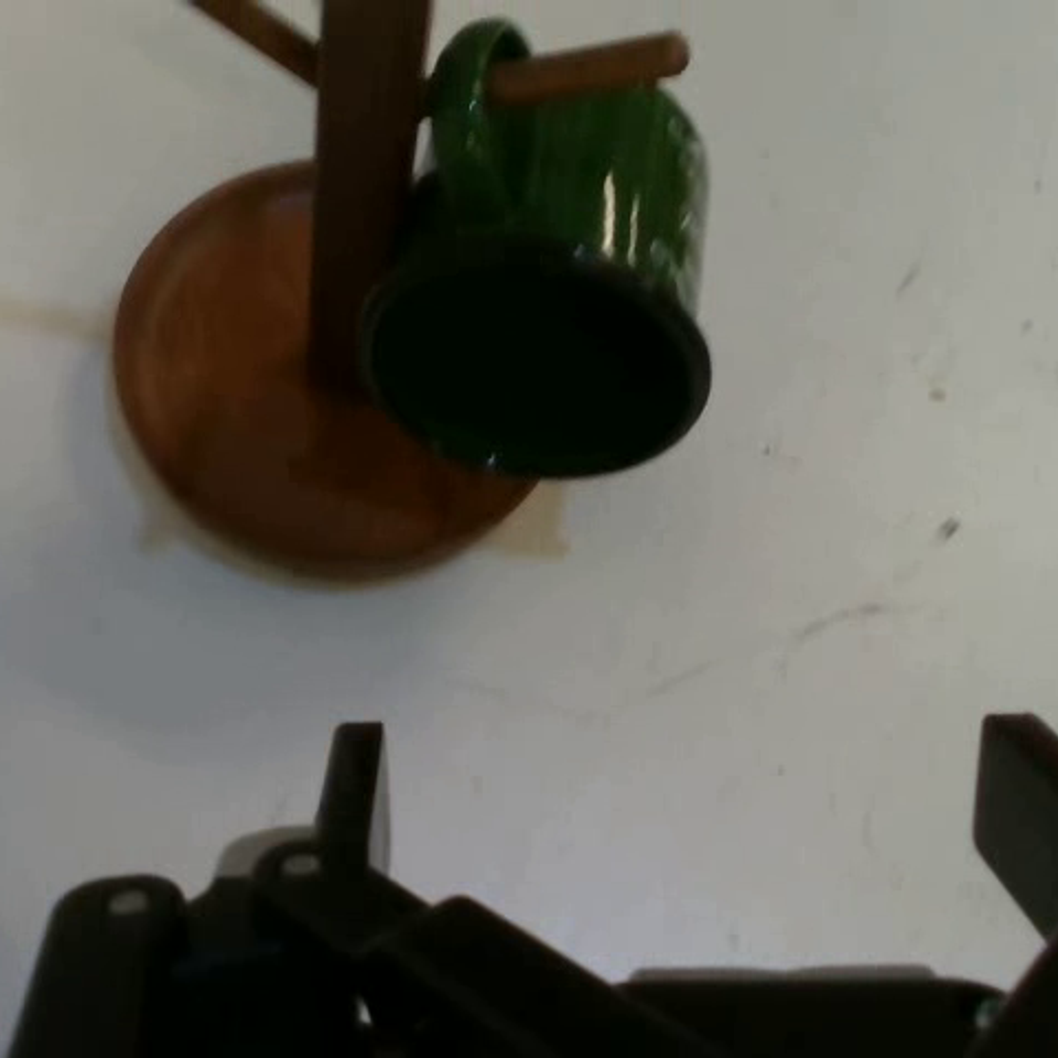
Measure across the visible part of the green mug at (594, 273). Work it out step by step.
Physical span ≈ 7.4 cm
Opposite edges: (409, 220), (695, 302)
Span in the image = √((695 − 409)² + (302 − 220)²) = 298 px
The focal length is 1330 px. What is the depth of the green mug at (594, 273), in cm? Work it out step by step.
Distance = focal length × physical span / span in the image = 1330 × 7.4 / 298 = 33.0 cm
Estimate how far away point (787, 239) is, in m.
0.485
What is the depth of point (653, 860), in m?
0.388
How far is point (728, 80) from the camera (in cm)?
51.3
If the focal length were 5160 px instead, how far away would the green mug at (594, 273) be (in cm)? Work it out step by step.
Distance = focal length × physical span / span in the image = 5160 × 7.4 / 298 = 128.1 cm
